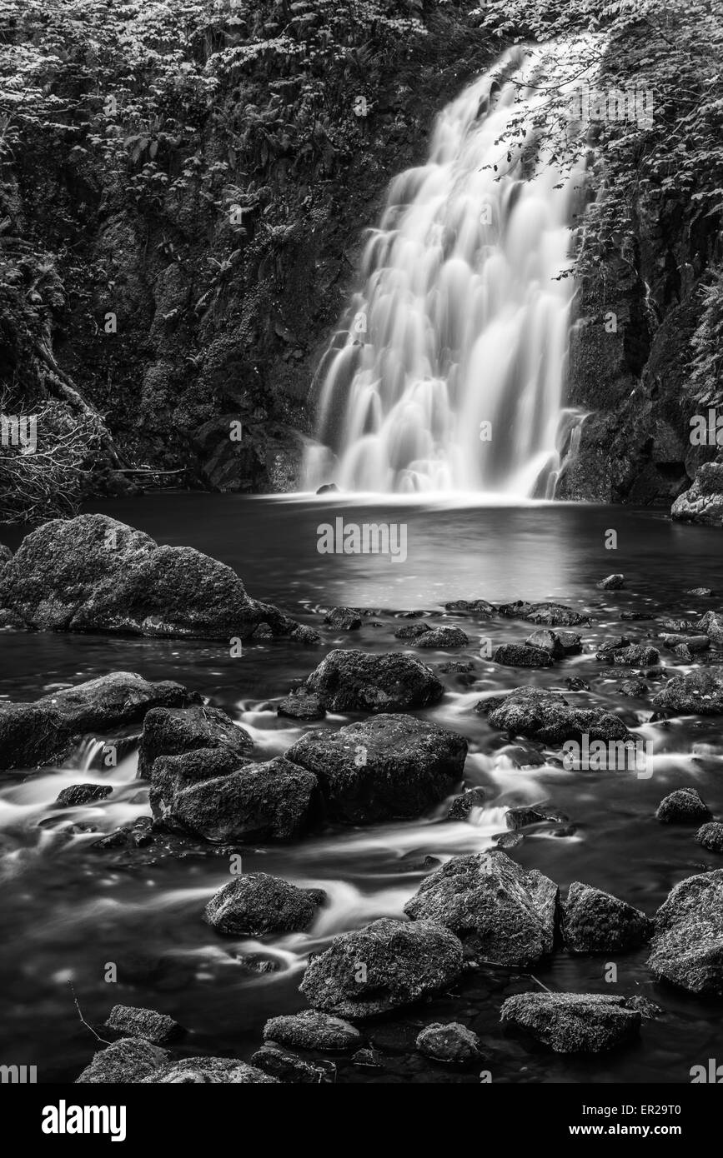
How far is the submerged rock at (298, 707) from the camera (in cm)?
728.9
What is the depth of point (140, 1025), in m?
3.71
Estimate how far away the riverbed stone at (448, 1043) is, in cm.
353.1
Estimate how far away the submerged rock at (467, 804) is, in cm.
570.5
